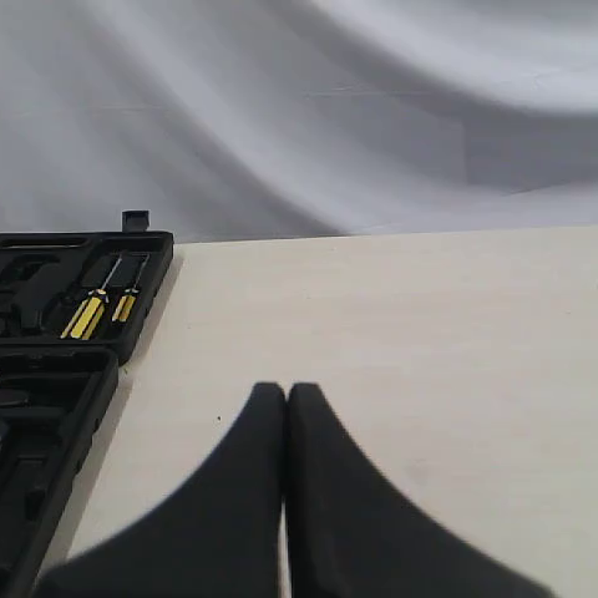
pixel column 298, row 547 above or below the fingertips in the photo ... below
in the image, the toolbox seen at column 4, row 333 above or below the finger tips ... above
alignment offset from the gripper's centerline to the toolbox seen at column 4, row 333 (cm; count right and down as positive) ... -21.8, 15.1
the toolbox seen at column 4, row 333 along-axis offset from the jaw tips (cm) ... 36.4
